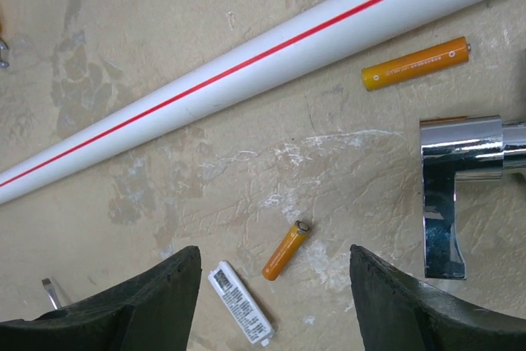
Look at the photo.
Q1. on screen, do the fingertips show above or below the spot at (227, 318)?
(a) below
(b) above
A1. b

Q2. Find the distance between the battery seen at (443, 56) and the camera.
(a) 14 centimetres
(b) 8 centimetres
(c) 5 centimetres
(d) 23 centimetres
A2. a

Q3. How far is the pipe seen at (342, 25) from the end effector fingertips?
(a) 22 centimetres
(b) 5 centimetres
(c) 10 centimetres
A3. c

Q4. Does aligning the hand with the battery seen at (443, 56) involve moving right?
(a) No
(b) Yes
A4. b

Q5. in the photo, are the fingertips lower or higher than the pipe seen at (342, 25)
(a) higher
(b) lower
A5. b

